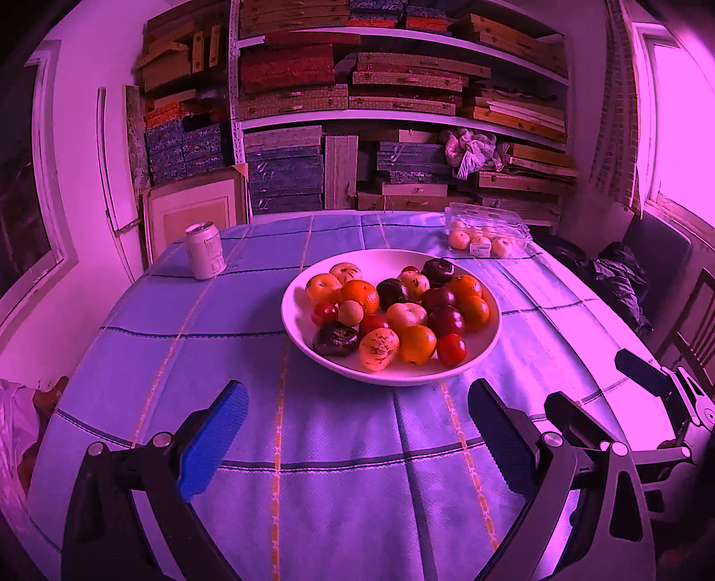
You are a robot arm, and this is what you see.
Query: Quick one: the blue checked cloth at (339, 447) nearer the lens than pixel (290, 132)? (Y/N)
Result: Y
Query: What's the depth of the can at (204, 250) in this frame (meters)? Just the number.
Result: 0.397
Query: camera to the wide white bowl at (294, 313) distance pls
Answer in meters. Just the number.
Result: 0.314
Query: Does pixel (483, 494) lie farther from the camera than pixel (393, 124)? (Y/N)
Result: N
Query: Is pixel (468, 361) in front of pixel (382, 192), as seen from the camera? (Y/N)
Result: Y
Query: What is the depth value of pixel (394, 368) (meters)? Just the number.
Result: 0.262
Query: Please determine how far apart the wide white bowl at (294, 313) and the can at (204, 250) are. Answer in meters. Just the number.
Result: 0.221
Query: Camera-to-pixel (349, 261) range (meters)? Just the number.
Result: 0.408
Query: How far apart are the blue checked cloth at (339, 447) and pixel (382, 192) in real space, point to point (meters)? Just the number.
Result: 1.310
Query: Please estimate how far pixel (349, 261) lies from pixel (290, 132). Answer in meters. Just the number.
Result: 1.108
